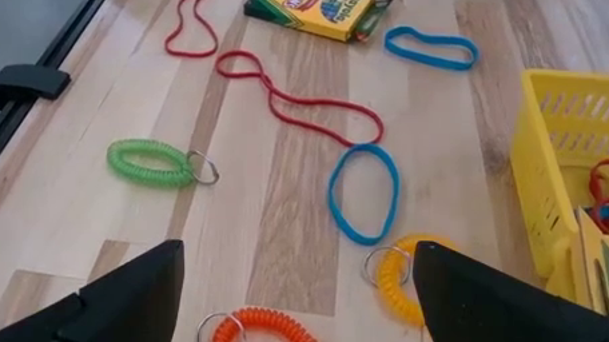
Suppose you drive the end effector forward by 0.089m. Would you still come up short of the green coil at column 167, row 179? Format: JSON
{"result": true}

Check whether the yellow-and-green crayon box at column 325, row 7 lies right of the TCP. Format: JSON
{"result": true}

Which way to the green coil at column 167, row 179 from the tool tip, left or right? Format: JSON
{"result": "left"}

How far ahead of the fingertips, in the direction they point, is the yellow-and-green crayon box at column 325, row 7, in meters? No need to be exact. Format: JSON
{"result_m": 0.30}

